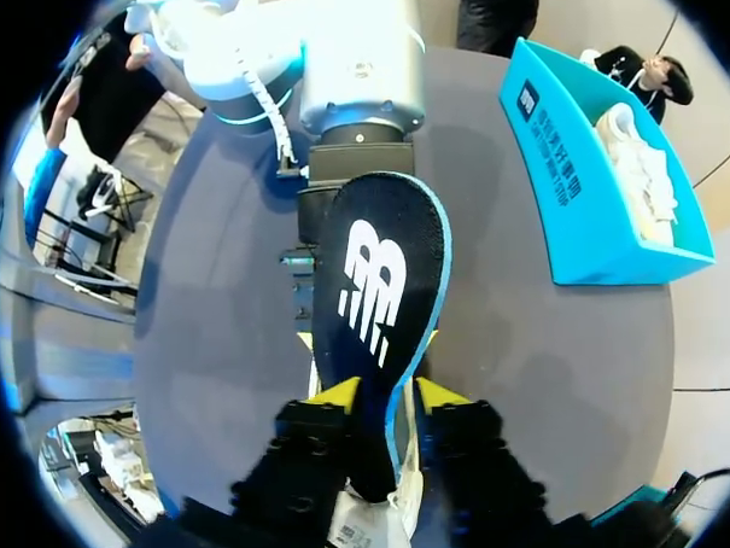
The distance of the dark insole seen at column 378, row 292 from pixel column 290, row 437 is about 6 centimetres.
The distance of pixel column 346, row 297 from pixel column 287, row 204 is about 24 centimetres.
The distance of pixel column 186, row 330 from pixel column 524, row 325 is about 43 centimetres.
The distance of pixel column 536, row 283 from pixel column 605, row 269 is about 9 centimetres.
From the viewpoint of this photo, pixel column 290, row 437 is 7 centimetres away.
